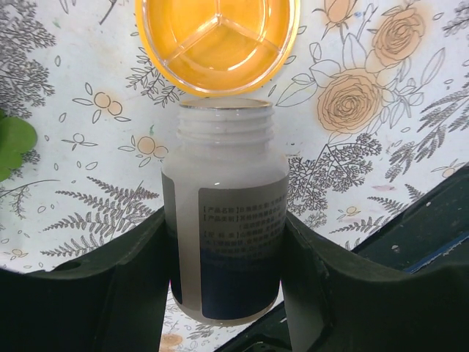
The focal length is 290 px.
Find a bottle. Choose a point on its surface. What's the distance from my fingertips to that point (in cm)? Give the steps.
Where the fingertips would meet: at (226, 213), depth ≈ 14.9 cm
Bottle: at (225, 179), depth ≈ 9.3 cm
Forward = object depth − fingertip depth = 9.3 − 14.9 = -5.6 cm
Right of the fingertips ≈ 0.0 cm
Down from the fingertips ≈ -1.8 cm
Straight-line distance = √(forward² + right² + down²) = √((-5.6)² + 0.0² + (-1.8)²) = 5.9 cm
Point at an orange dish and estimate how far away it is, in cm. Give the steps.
Location: (217, 48)
Edges: (145, 48), (291, 48)
Apparent size = 291 − 145 = 146 px
Actual size ≈ 7.0 cm
Distance = focal length × actual size / apparent size = 290 × 7.0 / 146 = 13.9 cm
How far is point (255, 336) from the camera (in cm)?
34.7
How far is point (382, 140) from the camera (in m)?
0.19
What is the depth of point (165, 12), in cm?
13.4
